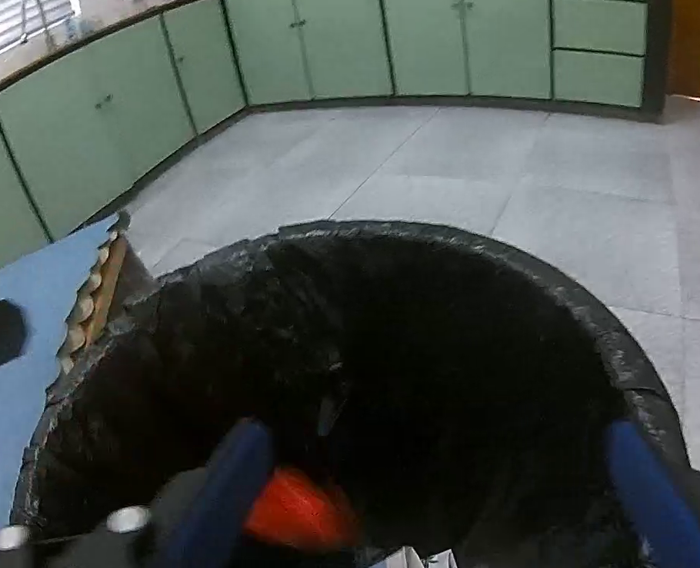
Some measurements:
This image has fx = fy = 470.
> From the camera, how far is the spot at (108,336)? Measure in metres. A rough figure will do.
0.27 metres, roughly.
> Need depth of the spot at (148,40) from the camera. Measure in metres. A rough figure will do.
Approximately 1.82 metres.
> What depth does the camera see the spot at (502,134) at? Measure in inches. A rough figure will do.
Somewhere near 63 inches.
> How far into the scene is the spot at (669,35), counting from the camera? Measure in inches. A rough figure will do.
Maybe 49 inches.
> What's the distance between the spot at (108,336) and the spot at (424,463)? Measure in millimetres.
Looks like 244 millimetres.
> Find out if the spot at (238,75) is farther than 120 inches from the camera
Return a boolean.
false
